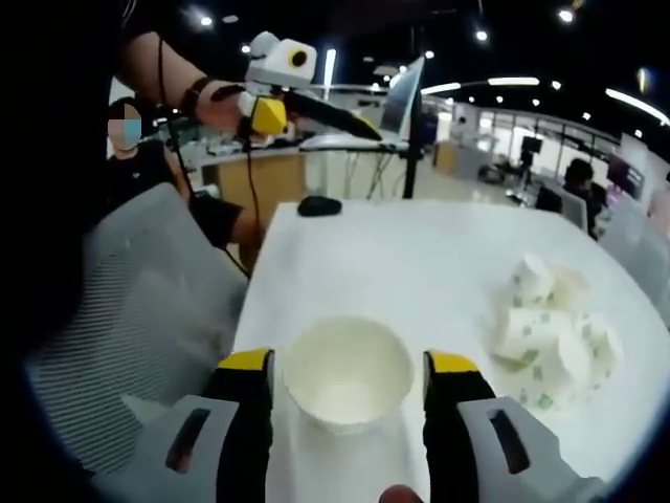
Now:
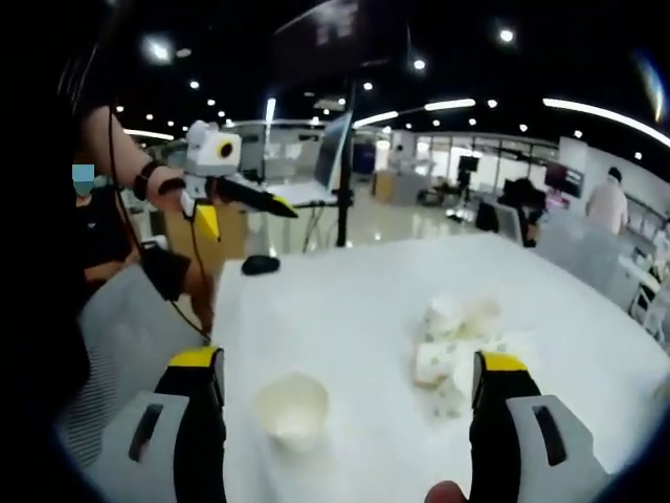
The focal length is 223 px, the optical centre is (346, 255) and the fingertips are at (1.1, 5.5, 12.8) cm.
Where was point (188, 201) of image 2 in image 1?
[249, 99]
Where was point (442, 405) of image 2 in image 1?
[533, 388]
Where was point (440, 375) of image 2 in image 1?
[529, 350]
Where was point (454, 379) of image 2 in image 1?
[559, 354]
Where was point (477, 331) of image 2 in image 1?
[566, 304]
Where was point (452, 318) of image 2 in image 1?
[545, 282]
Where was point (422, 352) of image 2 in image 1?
[512, 318]
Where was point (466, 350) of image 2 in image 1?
[563, 323]
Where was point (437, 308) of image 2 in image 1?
[531, 266]
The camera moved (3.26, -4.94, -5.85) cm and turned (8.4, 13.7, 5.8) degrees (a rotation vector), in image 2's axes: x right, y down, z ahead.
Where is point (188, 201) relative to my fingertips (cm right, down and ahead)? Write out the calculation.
Same point in image 1: (249, 99)
Lens distortion: too large to triangulate
Depth by eye ≈ 22.3 cm
Right of the camera ≈ -19.8 cm
Down from the camera ≈ -6.7 cm
Offset = (right, down, depth) - fingertips = (-19.8, -6.7, 22.3) - (1.1, 5.5, 12.8) = (-20.9, -12.2, 9.5) cm
Between the fingers? no
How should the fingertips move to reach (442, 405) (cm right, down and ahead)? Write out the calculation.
Same point in image 1: (533, 388)
Lens distortion: too large to triangulate
Depth by eye ≈ 18.4 cm
Right of the camera ≈ 10.4 cm
Down from the camera ≈ 16.2 cm
Offset = (right, down, depth) - fingertips = (10.4, 16.2, 18.4) - (1.1, 5.5, 12.8) = (9.3, 10.7, 5.6) cm
Between the fingers? no
